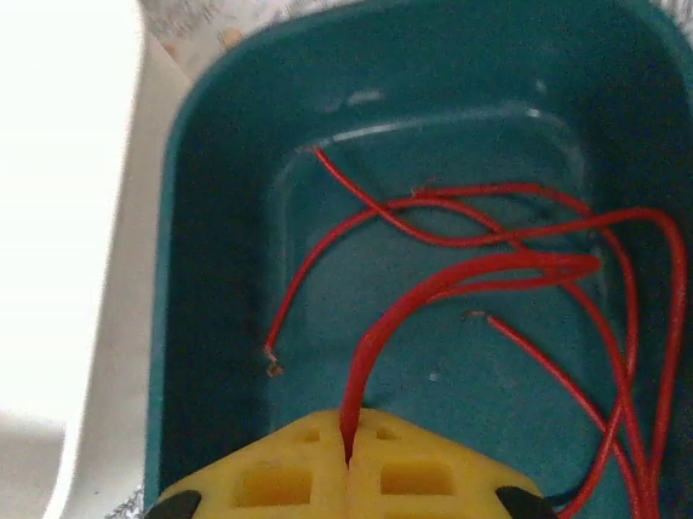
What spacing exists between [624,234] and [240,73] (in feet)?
0.48

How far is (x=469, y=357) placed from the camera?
18.2cm

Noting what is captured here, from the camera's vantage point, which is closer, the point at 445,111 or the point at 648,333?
the point at 648,333

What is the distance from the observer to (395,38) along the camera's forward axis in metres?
0.17

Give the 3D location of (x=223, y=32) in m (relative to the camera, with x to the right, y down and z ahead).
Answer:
(-0.066, -0.123, 0.253)

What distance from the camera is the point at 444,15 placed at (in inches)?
6.15

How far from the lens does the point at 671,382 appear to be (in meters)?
0.14

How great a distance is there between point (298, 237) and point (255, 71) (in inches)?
2.82

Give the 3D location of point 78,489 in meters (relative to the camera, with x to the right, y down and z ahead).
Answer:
(-0.088, 0.075, 0.153)

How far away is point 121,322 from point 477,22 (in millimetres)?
161

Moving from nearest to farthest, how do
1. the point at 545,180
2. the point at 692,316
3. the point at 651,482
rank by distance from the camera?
the point at 692,316 → the point at 651,482 → the point at 545,180

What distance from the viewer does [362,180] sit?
207 mm

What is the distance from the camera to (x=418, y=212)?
19.9 centimetres

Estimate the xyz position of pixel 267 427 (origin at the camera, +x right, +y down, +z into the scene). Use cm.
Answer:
(-3.2, 6.8, 19.2)

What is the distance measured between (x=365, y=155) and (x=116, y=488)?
16.9 centimetres

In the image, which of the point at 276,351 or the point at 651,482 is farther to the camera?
the point at 276,351

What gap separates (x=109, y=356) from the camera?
16.1 centimetres

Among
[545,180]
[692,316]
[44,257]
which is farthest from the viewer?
[44,257]

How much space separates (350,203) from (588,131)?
0.319 ft

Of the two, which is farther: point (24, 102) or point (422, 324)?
point (24, 102)

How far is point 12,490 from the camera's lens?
0.22 metres

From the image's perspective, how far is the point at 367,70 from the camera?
0.587 ft

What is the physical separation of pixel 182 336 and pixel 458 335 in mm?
102
